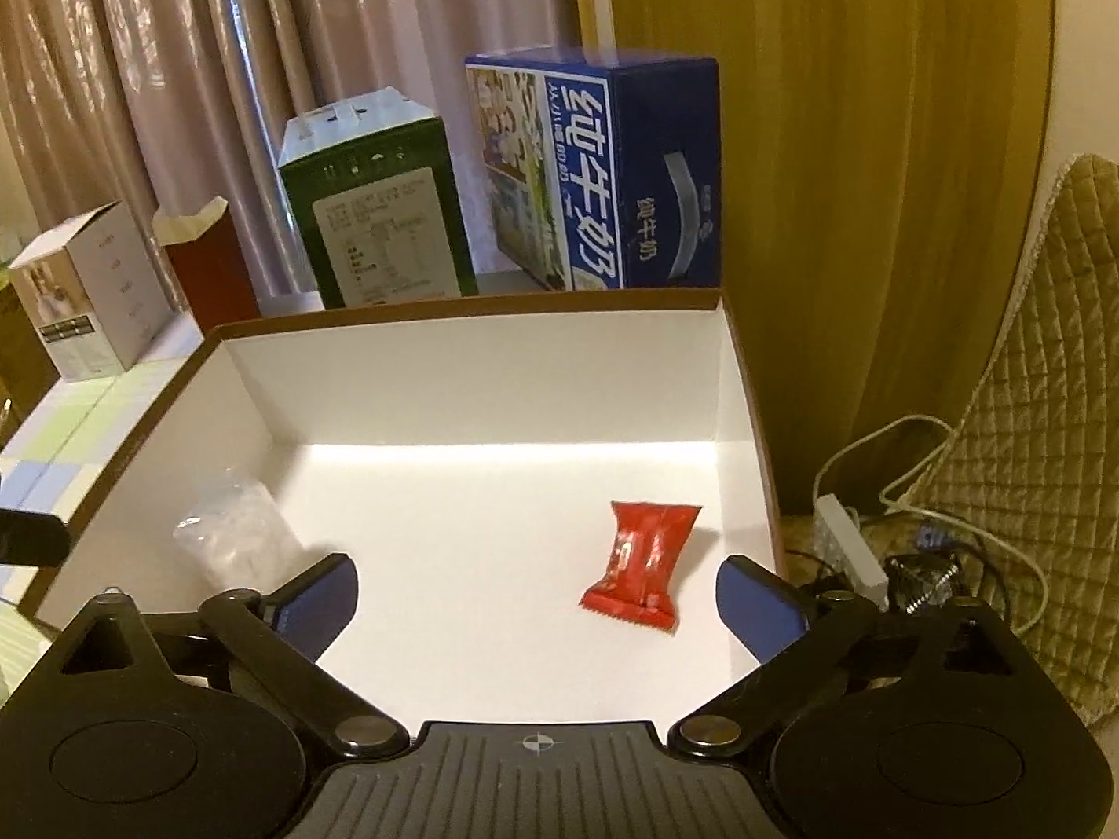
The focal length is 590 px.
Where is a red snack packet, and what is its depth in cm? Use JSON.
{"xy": [649, 541], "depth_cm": 29.9}
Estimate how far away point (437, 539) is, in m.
0.356
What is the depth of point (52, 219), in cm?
139.6
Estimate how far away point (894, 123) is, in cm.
45.6
